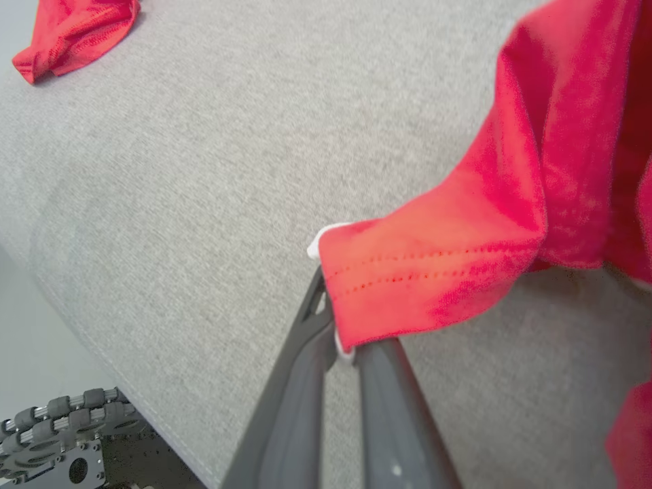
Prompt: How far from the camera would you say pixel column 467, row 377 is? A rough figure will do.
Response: Roughly 13 cm

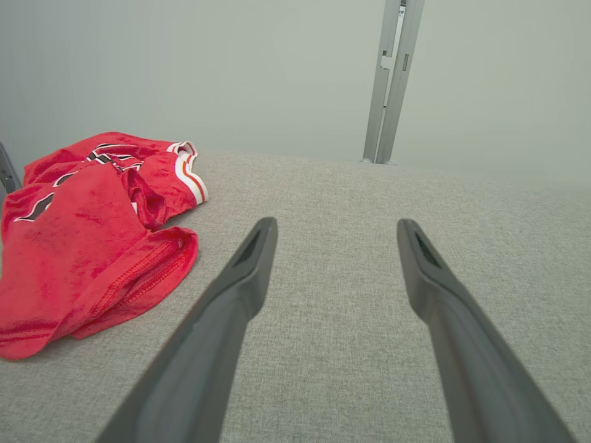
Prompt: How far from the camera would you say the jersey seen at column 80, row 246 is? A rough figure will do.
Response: Roughly 22 cm

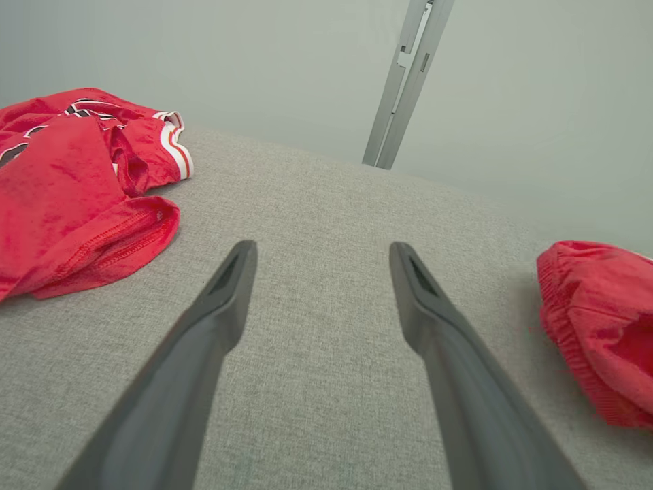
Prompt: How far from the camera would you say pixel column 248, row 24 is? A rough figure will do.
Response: Roughly 64 cm

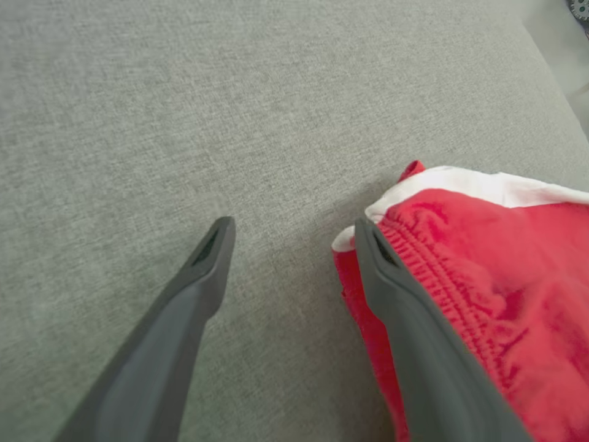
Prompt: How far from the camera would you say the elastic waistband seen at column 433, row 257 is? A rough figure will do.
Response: Roughly 12 cm

